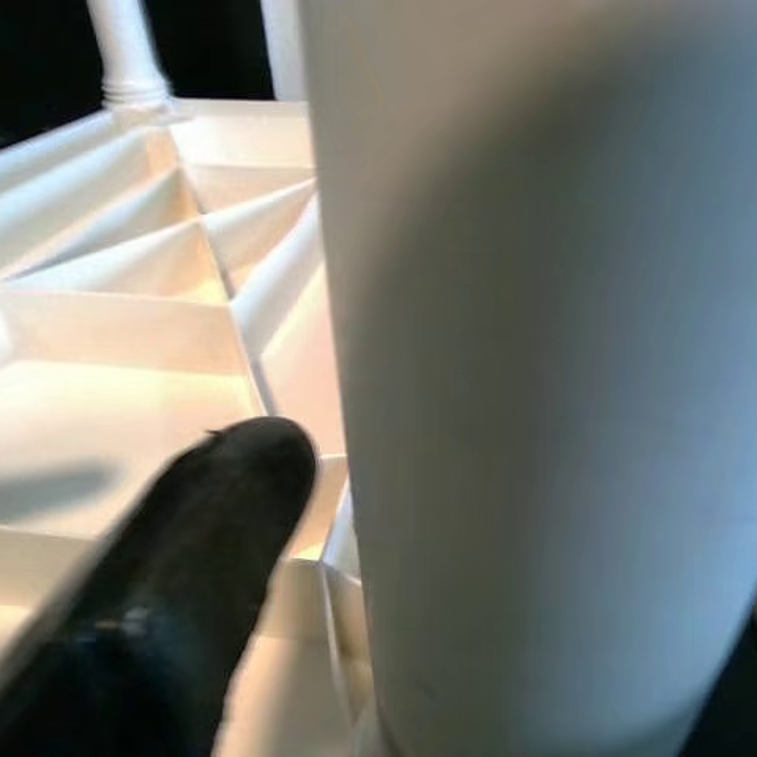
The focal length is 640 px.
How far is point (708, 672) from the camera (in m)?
0.06
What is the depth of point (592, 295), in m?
0.04
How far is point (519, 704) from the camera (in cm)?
6.0
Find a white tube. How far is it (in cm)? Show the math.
Position in the image: (131, 78)
Edge pixels: (102, 56), (152, 48)
Size in pixels = √((152 − 102)² + (56 − 48)²) = 51 px
Real size ≈ 3.4 cm
Depth = focal length × real size ÷ size in pixels = 640 × 3.4 ÷ 51 = 42.7 cm
